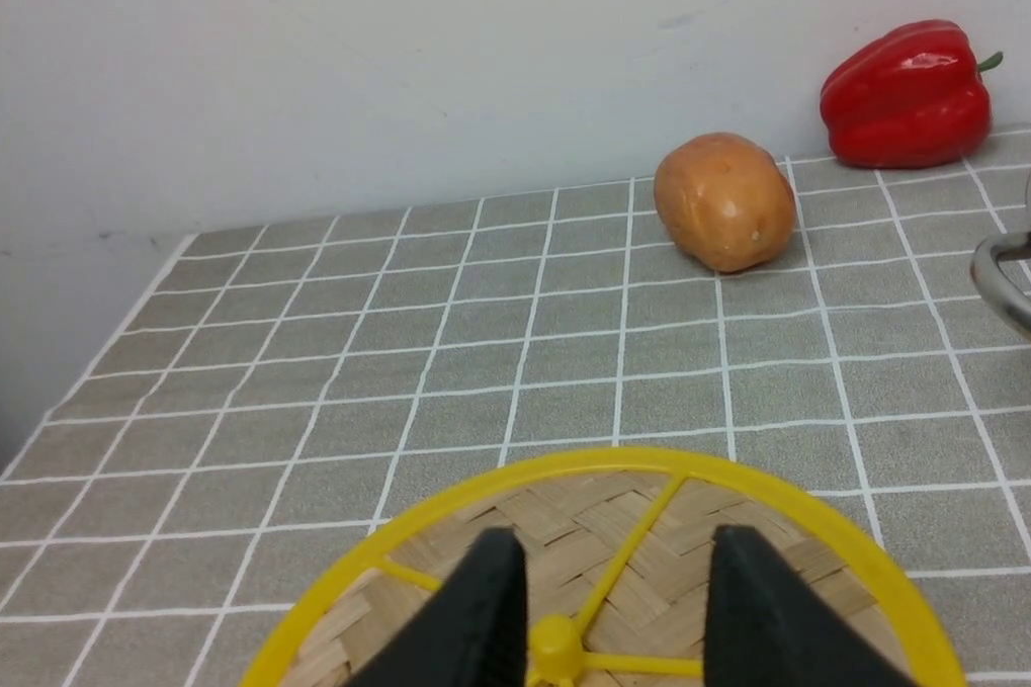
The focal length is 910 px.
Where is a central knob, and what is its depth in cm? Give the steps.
Pixel: (554, 634)
Endpoints: (548, 615), (563, 679)
Size in the image = sqrt((563 - 548)^2 + (679 - 615)^2) = 66 px
Real size: about 1.8 cm
Depth = focal length * real size / size in the image = 910 * 1.8 / 66 = 24.8 cm
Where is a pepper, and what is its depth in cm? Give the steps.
Pixel: (905, 110)
Endpoints: (821, 91), (989, 95)
Size in the image = sqrt((989 - 821)^2 + (95 - 91)^2) = 168 px
Real size: about 8.5 cm
Depth = focal length * real size / size in the image = 910 * 8.5 / 168 = 46.0 cm
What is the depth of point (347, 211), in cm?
57.5
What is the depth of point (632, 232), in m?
0.50
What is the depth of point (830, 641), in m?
0.09
